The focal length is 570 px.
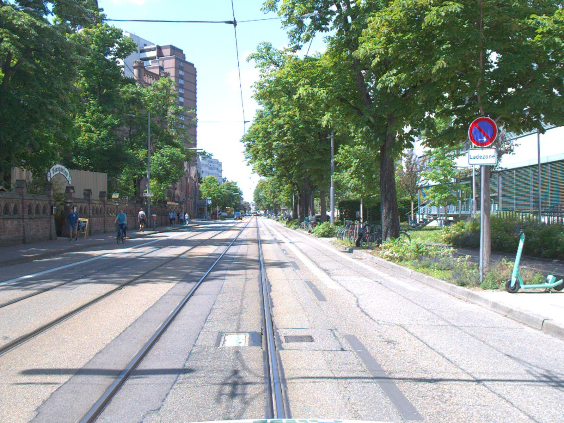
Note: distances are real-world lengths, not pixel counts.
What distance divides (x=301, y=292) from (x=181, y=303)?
258 cm

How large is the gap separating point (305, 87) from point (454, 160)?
25.4 metres

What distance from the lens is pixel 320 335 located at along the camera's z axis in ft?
24.0

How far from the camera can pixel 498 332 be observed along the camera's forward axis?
7.93 metres

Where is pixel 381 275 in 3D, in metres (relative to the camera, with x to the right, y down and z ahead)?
(2.65, 1.63, 15.30)

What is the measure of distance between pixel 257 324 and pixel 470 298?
210 inches

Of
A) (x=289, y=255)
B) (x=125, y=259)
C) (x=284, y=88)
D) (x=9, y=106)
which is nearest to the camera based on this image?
(x=125, y=259)

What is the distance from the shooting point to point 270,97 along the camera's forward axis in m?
24.4

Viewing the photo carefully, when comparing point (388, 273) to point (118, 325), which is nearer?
point (118, 325)

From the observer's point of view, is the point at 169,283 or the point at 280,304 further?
the point at 169,283

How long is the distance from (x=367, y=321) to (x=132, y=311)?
3656 mm

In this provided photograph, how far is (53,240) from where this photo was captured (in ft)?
97.8

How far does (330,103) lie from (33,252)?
46.1 ft

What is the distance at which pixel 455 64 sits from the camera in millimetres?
11886

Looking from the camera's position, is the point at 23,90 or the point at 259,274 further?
the point at 23,90

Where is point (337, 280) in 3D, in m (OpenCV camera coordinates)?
(1.34, 1.57, 13.78)

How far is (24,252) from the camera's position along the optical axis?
22.8 meters

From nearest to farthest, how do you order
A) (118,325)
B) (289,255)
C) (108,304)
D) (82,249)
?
(118,325)
(108,304)
(289,255)
(82,249)

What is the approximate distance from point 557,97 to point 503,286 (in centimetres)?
413

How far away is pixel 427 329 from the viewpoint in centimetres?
795

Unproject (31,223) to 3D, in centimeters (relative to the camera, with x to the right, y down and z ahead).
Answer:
(-1209, 55, 2719)

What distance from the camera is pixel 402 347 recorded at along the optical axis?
6.79m

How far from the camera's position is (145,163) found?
63.2 metres
